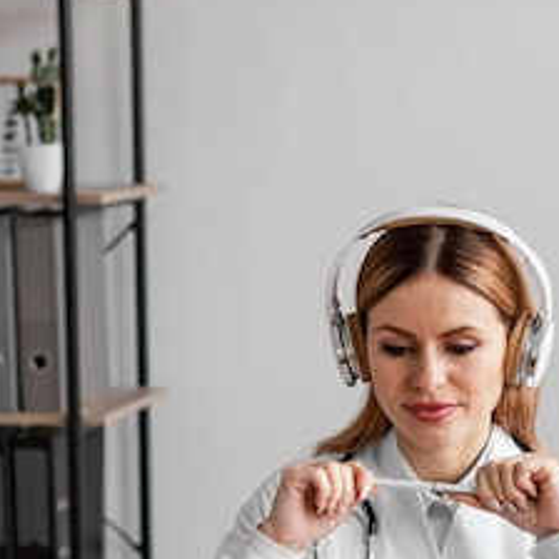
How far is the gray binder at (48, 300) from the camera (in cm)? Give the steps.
Opposite edges: (52, 215), (60, 411)
Physical size ≈ 33.9 cm
Size in the image = sqrt((60 - 52)^2 + (411 - 215)^2) = 196 px
Focal length ≈ 2030 px
Distance = focal length * physical size / size in the image = 2030 * 33.9 / 196 = 351.1 cm
